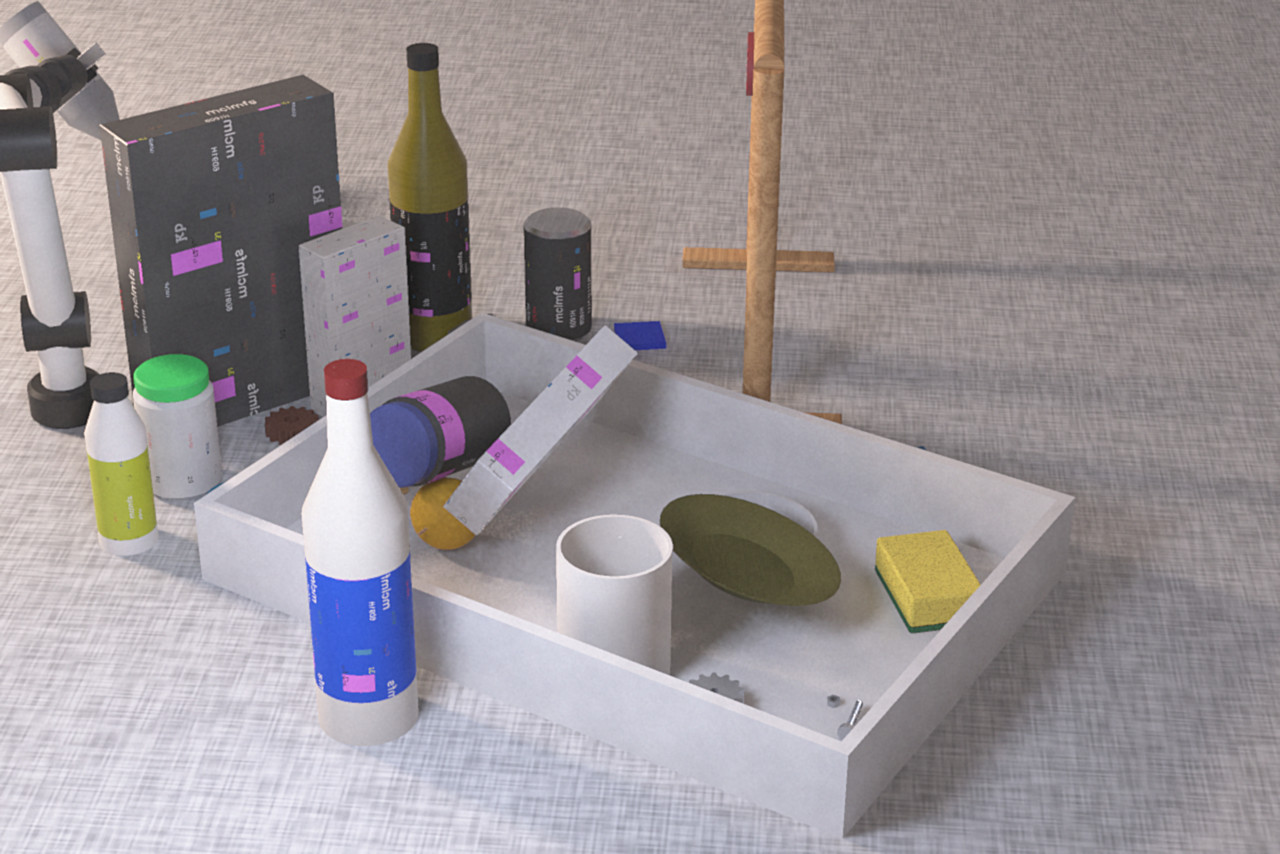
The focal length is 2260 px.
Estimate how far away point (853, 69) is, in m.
2.878
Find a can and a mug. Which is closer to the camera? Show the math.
Can: at (558, 272), depth ≈ 219.1 cm
Mug: at (617, 602), depth ≈ 168.5 cm
Compare the depths: 168.5 < 219.1
Closer: mug
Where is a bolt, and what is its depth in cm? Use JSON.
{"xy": [851, 721], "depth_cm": 169.7}
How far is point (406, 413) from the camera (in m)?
1.839
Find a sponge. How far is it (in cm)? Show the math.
Pixel: (924, 578)
Edge pixels: (889, 595), (961, 555)
Span in pixels = sqrt((961 - 889)^2 + (595 - 555)^2) = 82 px
Real span ≈ 6.9 cm
Depth = focal length * real span / span in pixels = 2260 * 6.9 / 82 = 190.2 cm
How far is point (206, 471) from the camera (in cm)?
197.4
